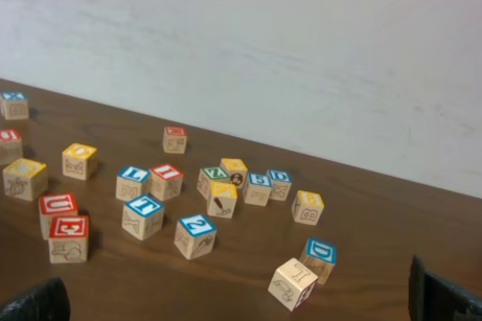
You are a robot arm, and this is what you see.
**Question:** What would you say the width of the blue-lettered cube seen at [142, 208] is? Use centimetres.
**Answer:** 4.0 cm wide.

**Question:** What is the distance between the camera and the block seen at [294, 279]? Use centimetres.
**Answer:** Somewhere near 30.7 cm.

**Question:** How far away from the viewer does the blue-lettered cube seen at [142, 208] sit? Use centimetres.
**Answer:** Its depth is about 34.0 cm.

